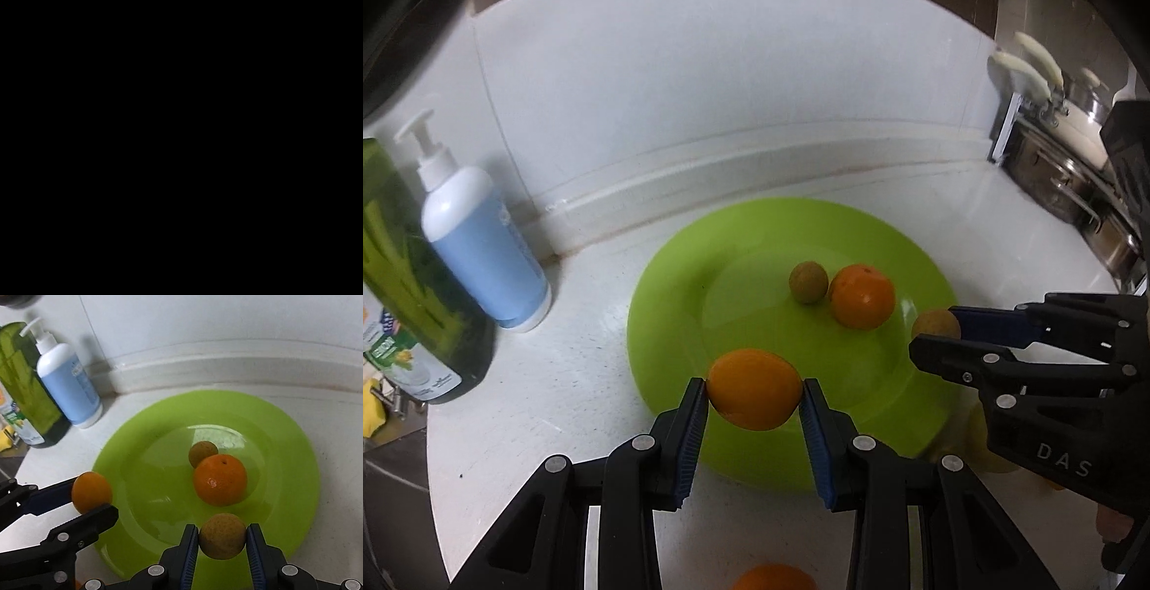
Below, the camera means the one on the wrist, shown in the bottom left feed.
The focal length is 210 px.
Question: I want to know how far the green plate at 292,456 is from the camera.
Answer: 17.0 centimetres

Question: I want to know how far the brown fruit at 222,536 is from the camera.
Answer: 10.0 centimetres

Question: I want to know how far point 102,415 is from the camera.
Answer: 32.8 centimetres

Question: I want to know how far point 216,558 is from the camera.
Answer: 10.2 centimetres

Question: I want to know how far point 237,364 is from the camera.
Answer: 26.4 centimetres

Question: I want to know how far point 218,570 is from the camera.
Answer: 12.8 centimetres

